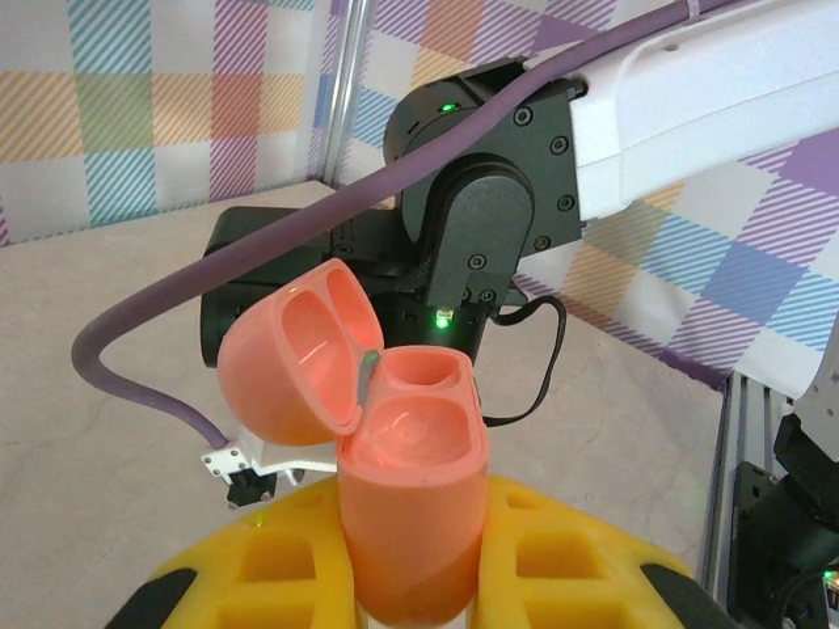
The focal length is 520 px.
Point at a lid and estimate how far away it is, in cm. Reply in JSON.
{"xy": [331, 337], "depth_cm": 8.7}
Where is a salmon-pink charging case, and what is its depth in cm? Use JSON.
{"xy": [409, 569], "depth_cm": 6.7}
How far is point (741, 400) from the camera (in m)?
0.652
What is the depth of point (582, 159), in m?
0.181
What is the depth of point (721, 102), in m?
0.182
